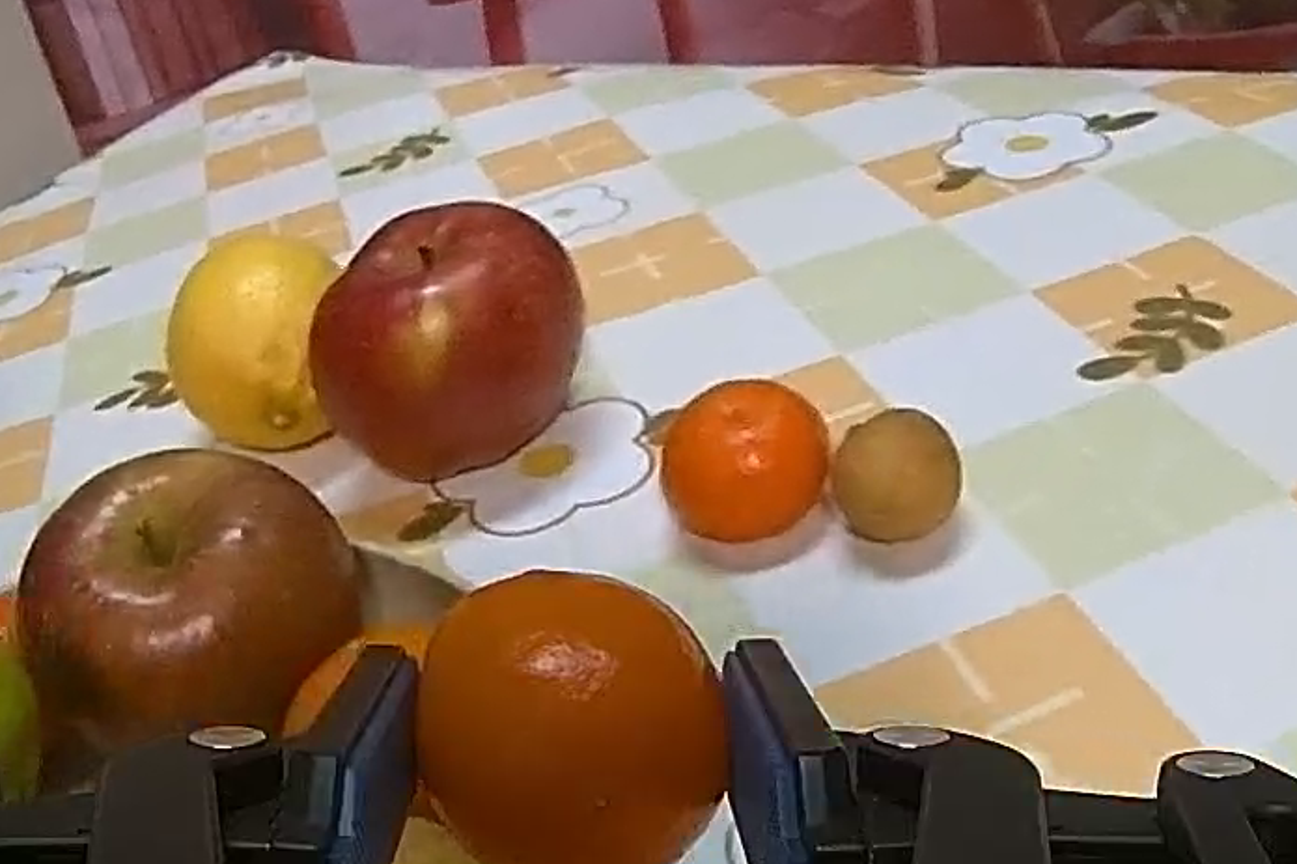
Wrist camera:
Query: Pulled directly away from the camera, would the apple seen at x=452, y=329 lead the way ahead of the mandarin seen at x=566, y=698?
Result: yes
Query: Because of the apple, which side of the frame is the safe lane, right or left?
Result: right
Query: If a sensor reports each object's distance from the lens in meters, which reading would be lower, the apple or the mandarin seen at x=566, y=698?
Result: the mandarin
